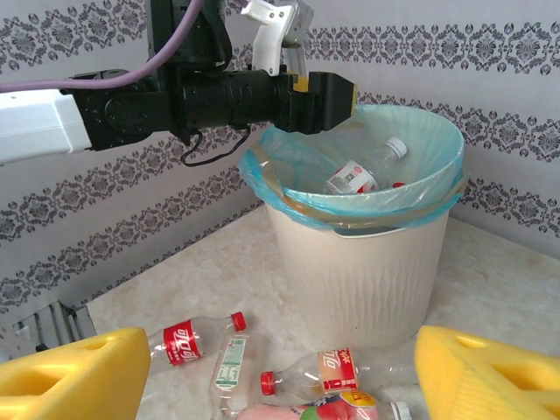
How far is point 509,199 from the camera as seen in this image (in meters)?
0.630

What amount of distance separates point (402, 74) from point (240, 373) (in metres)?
0.617

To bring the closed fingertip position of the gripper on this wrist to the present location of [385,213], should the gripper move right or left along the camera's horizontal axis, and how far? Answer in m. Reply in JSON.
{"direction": "right", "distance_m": 0.106}

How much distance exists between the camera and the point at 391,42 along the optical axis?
0.668m

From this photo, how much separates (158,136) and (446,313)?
0.654m

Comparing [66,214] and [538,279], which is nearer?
[538,279]

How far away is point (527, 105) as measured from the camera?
539mm

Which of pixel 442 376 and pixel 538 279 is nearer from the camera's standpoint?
pixel 442 376

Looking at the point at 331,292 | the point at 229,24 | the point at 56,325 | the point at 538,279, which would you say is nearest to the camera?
the point at 331,292

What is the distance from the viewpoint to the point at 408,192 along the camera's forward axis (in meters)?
0.338

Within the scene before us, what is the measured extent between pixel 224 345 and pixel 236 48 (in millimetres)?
631

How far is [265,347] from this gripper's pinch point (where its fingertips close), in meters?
0.499

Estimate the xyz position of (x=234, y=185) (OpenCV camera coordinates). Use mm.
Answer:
(-123, -76, 919)

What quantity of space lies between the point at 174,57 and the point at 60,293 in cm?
65.9

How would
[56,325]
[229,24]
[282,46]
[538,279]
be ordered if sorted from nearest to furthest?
[282,46], [538,279], [56,325], [229,24]

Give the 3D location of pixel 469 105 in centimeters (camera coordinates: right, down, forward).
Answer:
(33.8, -19.4, 61.0)

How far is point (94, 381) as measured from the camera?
0.223 feet

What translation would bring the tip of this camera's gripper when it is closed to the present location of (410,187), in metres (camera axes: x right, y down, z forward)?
(0.127, -0.061, 0.243)

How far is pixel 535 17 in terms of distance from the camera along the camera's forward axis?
48.3cm

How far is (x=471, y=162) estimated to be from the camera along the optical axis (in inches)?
25.82

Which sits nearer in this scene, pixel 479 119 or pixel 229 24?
pixel 479 119

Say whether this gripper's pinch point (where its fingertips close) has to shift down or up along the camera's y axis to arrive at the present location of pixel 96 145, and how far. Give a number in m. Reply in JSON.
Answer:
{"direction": "up", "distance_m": 0.095}

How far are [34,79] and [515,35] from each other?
773 millimetres

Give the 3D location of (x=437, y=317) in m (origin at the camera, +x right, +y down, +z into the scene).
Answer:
(0.251, 0.166, 0.548)

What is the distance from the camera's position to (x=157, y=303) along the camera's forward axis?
26.86 inches

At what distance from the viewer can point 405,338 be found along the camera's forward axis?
512 mm

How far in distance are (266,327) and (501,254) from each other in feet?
1.481
